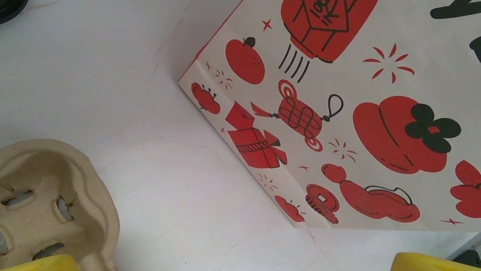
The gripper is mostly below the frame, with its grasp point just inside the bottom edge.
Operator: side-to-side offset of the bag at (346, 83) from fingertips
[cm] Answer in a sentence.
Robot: With respect to the gripper tips, the lateral displacement of the bag at (346, 83) is 6.4 cm to the right.
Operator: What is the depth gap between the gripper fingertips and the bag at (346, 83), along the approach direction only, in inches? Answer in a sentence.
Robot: Measured along the approach axis, the fingertips are short of the bag at (346, 83) by 4.1 in.
